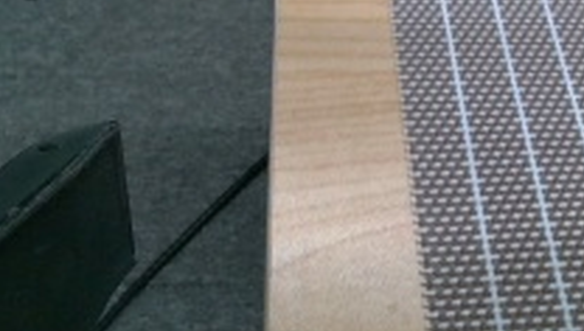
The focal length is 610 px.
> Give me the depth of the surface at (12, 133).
891mm
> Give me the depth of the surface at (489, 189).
120mm
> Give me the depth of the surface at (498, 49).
135mm
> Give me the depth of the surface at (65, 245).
79mm
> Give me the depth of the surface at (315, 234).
119mm
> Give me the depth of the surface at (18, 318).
70mm
